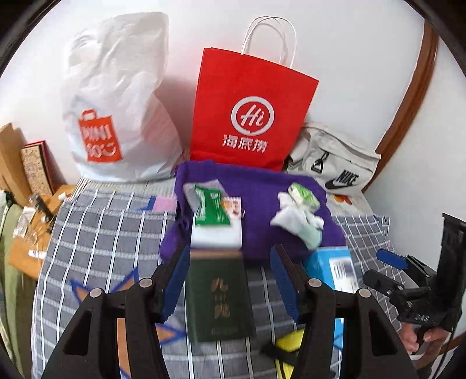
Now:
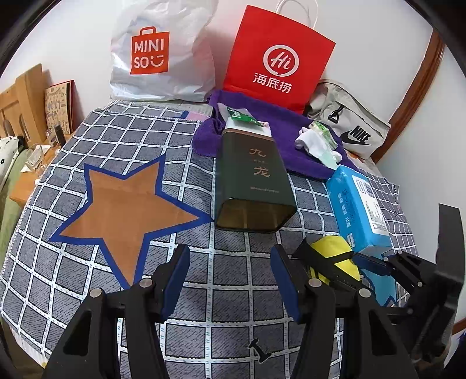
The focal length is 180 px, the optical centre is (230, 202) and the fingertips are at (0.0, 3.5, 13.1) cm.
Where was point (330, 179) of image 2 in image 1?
[307, 261]
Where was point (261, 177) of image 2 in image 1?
[221, 317]
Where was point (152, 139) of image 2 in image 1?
[123, 247]
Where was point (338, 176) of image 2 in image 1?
[314, 262]
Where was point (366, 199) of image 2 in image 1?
[341, 284]
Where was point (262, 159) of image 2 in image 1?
[223, 293]
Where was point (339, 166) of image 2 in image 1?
[316, 252]
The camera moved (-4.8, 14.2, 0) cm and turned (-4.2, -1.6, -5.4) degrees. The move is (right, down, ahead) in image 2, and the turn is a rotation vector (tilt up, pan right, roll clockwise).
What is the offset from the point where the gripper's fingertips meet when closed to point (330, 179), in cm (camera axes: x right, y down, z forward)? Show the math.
Same point in image 1: (307, 261)
Lens distortion: too large to triangulate
Estimated depth ≈ 30.0 cm
Right of the camera ≈ 18.9 cm
Down from the camera ≈ -4.3 cm
From the fingertips = (right, down, depth) − fingertips = (18.9, -4.3, 30.0) − (0.0, 3.5, 13.1) = (18.9, -7.8, 16.9) cm
If I closed now, would that point be between the fingertips? no
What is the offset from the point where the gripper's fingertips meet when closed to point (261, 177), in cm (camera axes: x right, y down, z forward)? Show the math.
Same point in image 1: (221, 317)
Lens distortion: too large to triangulate
Estimated depth ≈ 18.3 cm
Right of the camera ≈ 3.3 cm
Down from the camera ≈ -2.6 cm
From the fingertips = (right, down, depth) − fingertips = (3.3, -2.6, 18.3) − (0.0, 3.5, 13.1) = (3.3, -6.1, 5.2) cm
If I closed now, would that point be between the fingertips? no
